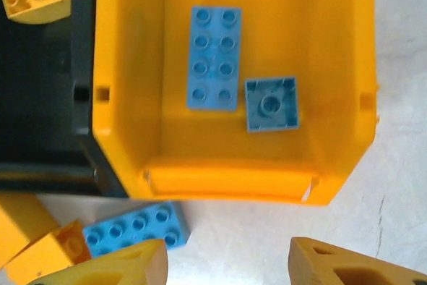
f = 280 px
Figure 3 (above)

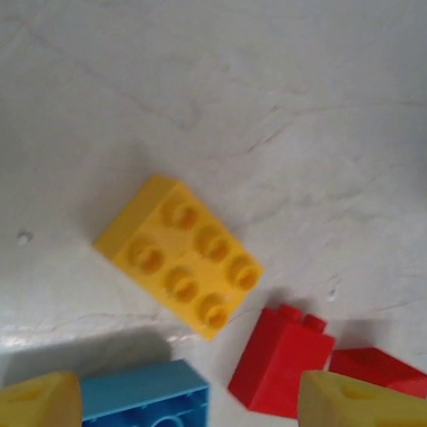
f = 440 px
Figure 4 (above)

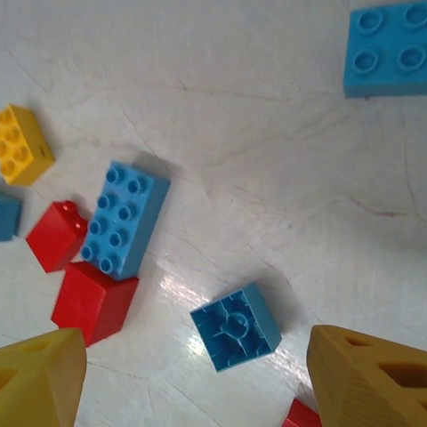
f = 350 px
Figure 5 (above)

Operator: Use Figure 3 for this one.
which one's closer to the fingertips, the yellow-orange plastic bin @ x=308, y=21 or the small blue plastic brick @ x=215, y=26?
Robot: the small blue plastic brick
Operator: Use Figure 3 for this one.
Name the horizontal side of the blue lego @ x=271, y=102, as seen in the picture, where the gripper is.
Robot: left
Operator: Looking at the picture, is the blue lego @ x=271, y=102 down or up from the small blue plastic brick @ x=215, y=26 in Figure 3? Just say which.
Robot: down
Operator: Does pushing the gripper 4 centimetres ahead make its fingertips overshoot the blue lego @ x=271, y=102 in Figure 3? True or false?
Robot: false
